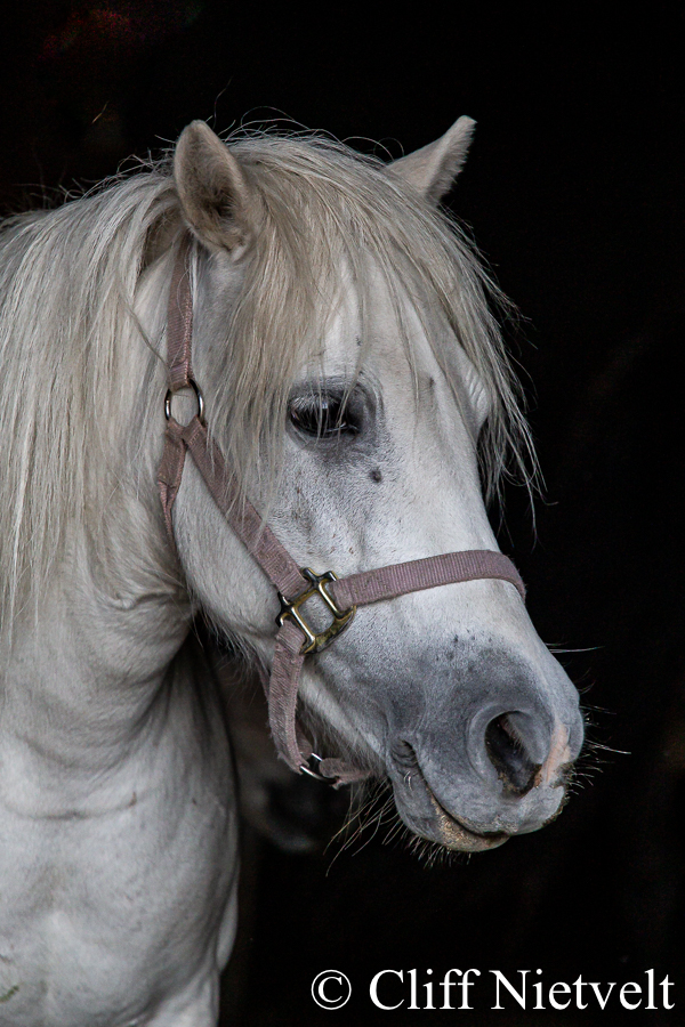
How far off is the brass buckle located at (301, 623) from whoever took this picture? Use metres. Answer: 0.919 m
